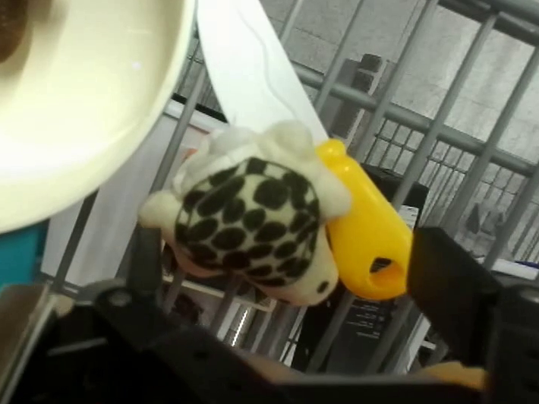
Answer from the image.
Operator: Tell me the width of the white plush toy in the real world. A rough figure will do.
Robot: Approx. 64 mm.
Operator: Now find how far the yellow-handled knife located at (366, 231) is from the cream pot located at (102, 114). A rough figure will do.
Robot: Approx. 93 mm.
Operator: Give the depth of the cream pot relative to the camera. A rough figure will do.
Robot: Approx. 178 mm.
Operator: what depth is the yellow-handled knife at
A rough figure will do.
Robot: Approx. 181 mm.
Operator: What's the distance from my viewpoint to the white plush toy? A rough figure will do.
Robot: Approx. 165 mm.
